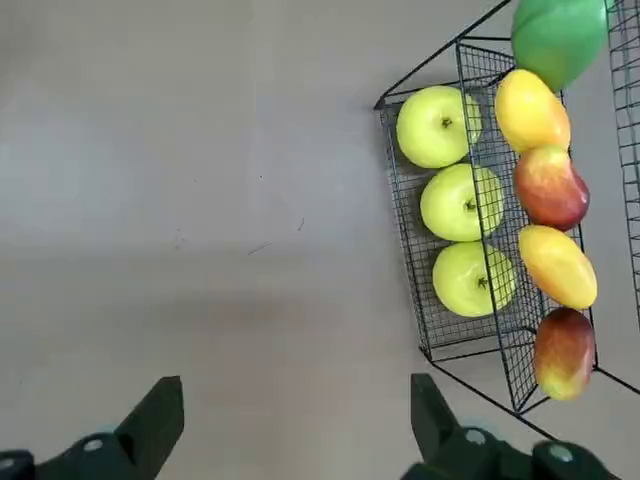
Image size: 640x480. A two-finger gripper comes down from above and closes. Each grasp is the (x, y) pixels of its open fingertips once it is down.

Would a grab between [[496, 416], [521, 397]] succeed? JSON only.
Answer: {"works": true}

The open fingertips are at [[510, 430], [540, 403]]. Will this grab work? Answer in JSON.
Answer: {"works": true}

